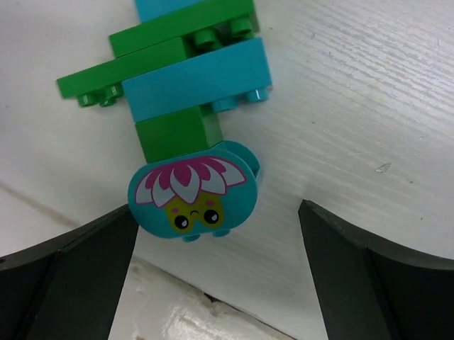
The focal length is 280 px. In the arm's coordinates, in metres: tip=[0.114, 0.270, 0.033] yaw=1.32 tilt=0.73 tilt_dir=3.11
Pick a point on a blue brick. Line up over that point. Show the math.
Blue brick: at (228, 74)
Where the gripper would land: (218, 208)
Offset right in the picture ≈ 0.011 m
Offset up in the picture ≈ 0.065 m
Picture right, in the arm's axes = (cos(yaw), sin(yaw)) = (cos(1.32), sin(1.32)) = (0.248, 0.969)
Picture up, in the arm's axes = (-sin(yaw), cos(yaw)) = (-0.969, 0.248)
Move = offset right × picture right + offset up × picture up = 0.011 × (0.248, 0.969) + 0.065 × (-0.969, 0.248) = (-0.060, 0.027) m
Target = tip + move = (0.114, 0.270) + (-0.060, 0.027) = (0.054, 0.297) m
Distance to move = √((-0.060)² + 0.027²) = 0.066 m
Already lined up (within 0.02 m)? 0.066 ≥ 0.02, so no
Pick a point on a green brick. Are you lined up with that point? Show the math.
Green brick: at (189, 130)
Where the gripper would land: (218, 208)
Offset right in the picture ≈ -0.007 m
Offset up in the picture ≈ 0.042 m
Picture right, in the arm's axes = (cos(yaw), sin(yaw)) = (cos(1.32), sin(1.32)) = (0.248, 0.969)
Picture up, in the arm's axes = (-sin(yaw), cos(yaw)) = (-0.969, 0.248)
Move = offset right × picture right + offset up × picture up = -0.007 × (0.248, 0.969) + 0.042 × (-0.969, 0.248) = (-0.042, 0.004) m
Target = tip + move = (0.114, 0.270) + (-0.042, 0.004) = (0.072, 0.274) m
Distance to move = √((-0.042)² + 0.004²) = 0.042 m
Lined up (within 0.02 m)? 0.042 ≥ 0.02, so no
